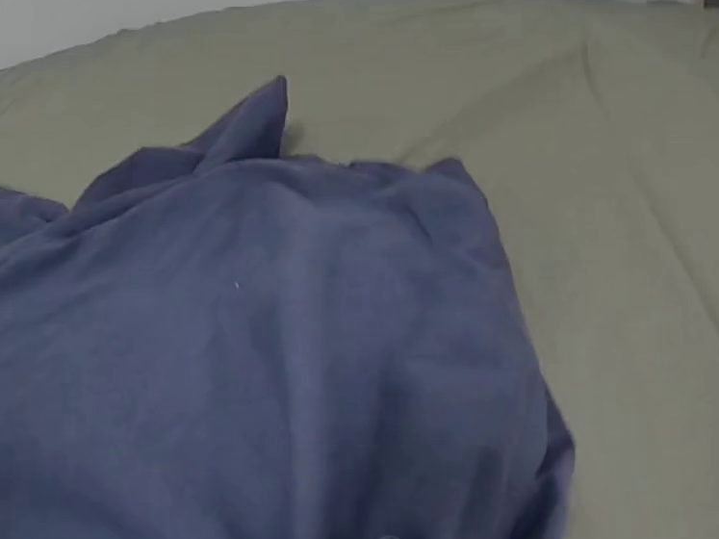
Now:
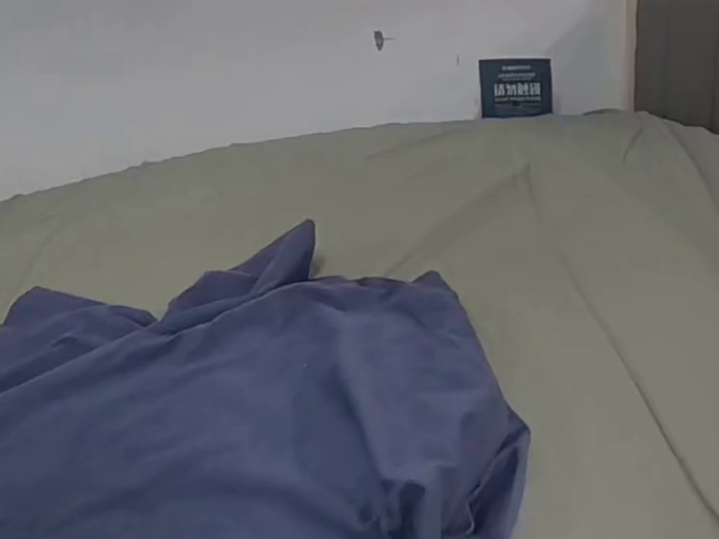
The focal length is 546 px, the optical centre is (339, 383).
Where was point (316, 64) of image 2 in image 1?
out of view
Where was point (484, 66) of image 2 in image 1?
out of view
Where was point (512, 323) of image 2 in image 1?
[566, 260]
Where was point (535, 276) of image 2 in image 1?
[600, 189]
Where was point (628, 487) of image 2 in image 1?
out of view
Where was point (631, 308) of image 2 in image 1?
out of view
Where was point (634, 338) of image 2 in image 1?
out of view
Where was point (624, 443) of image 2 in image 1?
out of view
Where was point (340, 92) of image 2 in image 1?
out of view
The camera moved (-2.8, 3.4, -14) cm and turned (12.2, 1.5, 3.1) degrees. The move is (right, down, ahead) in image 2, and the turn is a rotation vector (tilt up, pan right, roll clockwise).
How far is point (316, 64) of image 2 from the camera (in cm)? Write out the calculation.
Match in image 1: out of view, so can't triangulate
Depth by eye ≈ 105.1 cm
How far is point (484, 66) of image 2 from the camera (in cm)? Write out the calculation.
Match in image 1: out of view, so can't triangulate
Depth by eye ≈ 106.4 cm
